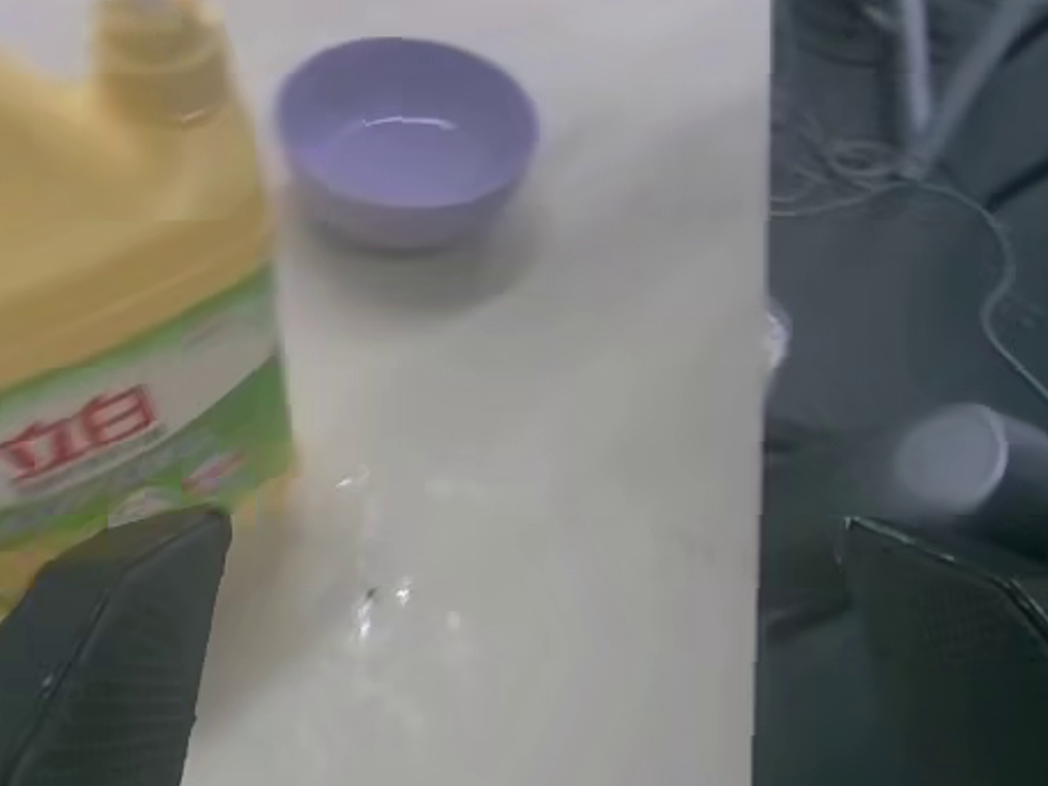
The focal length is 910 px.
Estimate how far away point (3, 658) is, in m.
0.07
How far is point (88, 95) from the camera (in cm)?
19.0
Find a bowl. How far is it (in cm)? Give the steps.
Pixel: (407, 134)
Edges: (283, 143), (536, 143)
Span in the image = 536 - 283 = 253 px
Actual span ≈ 11.9 cm
Depth = focal length * actual span / span in the image = 910 * 11.9 / 253 = 42.8 cm
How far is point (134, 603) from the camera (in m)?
0.07
